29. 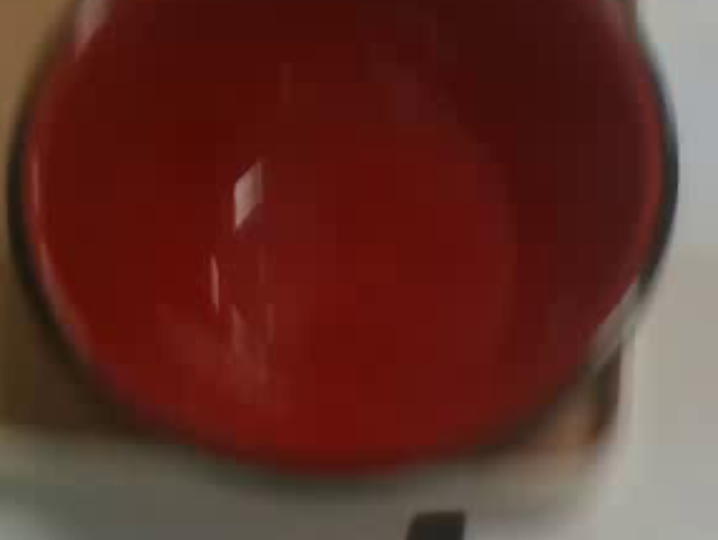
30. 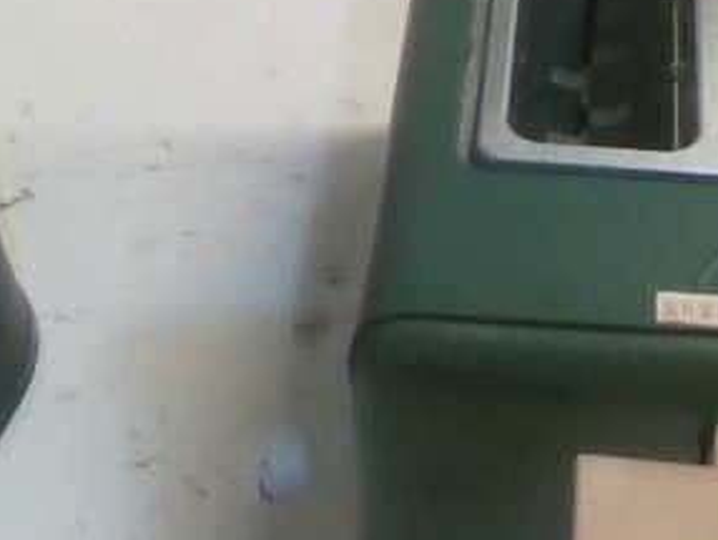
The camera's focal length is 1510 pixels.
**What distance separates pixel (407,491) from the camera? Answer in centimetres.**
26.6 centimeters.

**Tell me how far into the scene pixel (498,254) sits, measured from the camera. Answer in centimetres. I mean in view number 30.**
24.8 centimeters.

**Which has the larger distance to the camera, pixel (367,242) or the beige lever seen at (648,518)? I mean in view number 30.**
Pixel (367,242).

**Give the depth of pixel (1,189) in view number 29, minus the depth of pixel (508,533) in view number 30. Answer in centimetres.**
14.7 centimeters.

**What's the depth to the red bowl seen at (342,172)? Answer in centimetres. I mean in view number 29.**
39.4 centimeters.

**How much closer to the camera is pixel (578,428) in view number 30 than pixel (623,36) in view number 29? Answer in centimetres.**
11.2 centimeters.

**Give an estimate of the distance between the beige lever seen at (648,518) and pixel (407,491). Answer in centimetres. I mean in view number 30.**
5.1 centimeters.

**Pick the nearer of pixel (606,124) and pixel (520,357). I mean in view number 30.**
Pixel (520,357).

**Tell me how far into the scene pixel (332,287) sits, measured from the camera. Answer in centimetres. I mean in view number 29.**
38.2 centimeters.

